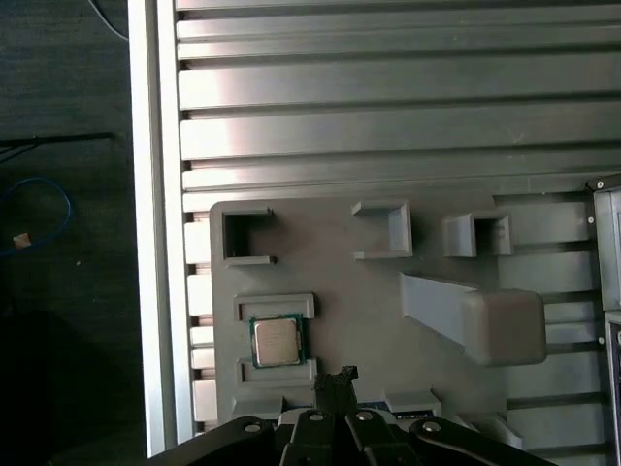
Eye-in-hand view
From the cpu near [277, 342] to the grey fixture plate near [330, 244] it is eighty-one millimetres.
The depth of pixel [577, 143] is three hundred six millimetres.
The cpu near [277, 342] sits two hundred seventy-four millimetres from the camera.
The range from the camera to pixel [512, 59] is three hundred six millimetres.
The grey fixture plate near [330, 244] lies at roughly two hundred ninety-one millimetres from the camera.
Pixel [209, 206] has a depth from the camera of two hundred ninety-seven millimetres.
